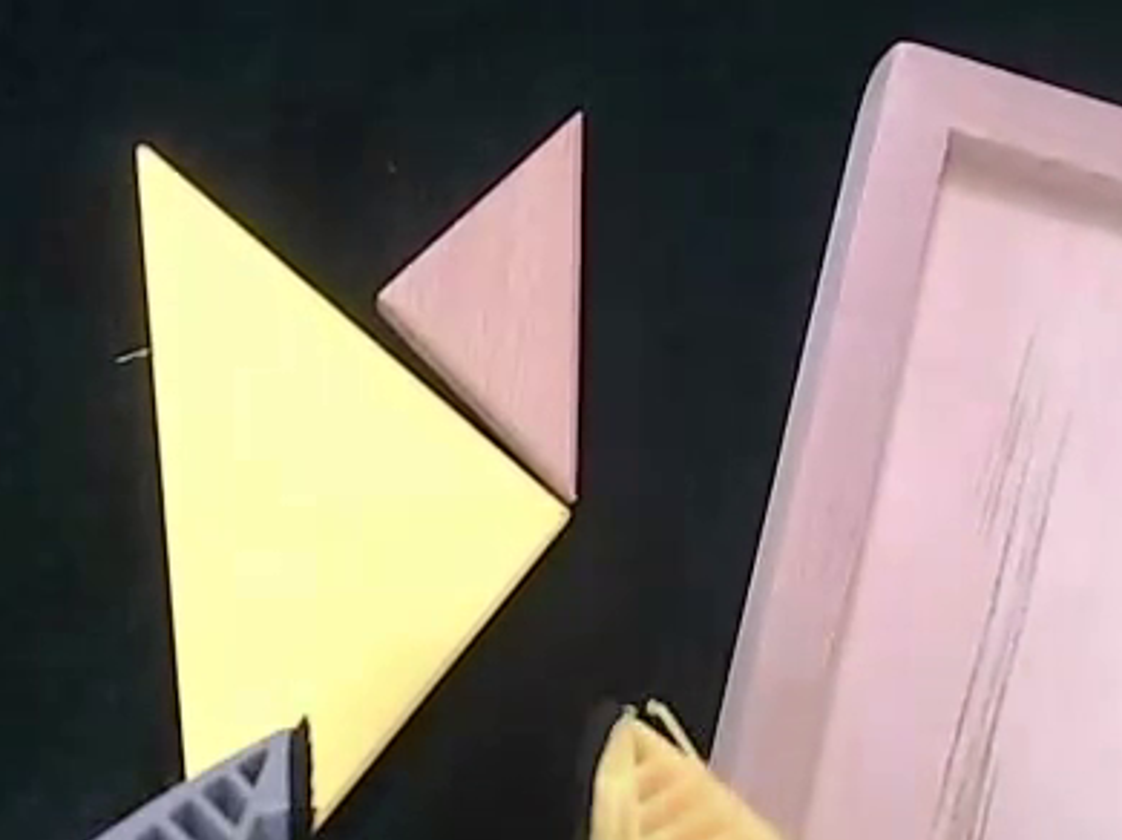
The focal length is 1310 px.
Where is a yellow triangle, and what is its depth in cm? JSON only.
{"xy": [346, 530], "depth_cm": 15.7}
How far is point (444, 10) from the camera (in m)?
0.168
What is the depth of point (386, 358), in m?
0.158
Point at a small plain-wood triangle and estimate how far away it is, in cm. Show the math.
Location: (487, 300)
Opposite edges: (381, 306), (579, 309)
Size in the image = sqrt((579 - 381)**2 + (309 - 306)**2) = 198 px
Physical size ~ 2.5 cm
Depth = focal length * physical size / size in the image = 1310 * 2.5 / 198 = 16.5 cm
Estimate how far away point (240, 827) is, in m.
0.117
